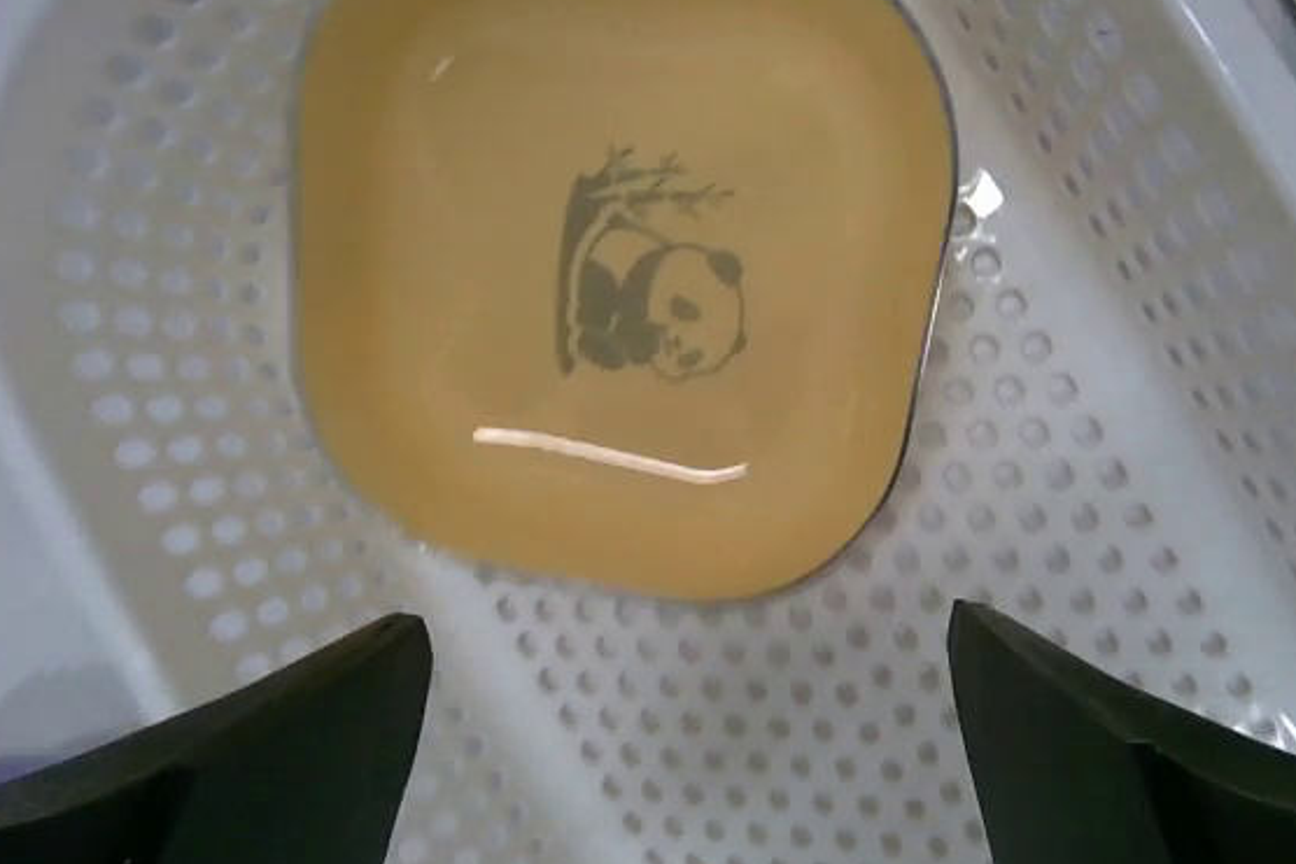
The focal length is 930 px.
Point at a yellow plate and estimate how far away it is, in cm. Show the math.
Position in the image: (625, 189)
Edges: (297, 271), (938, 271)
Size in the image = 938 - 297 = 641 px
Real size: about 16.3 cm
Depth = focal length * real size / size in the image = 930 * 16.3 / 641 = 23.6 cm
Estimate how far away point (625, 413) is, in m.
0.238
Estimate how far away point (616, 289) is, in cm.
23.3
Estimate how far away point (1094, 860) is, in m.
0.093
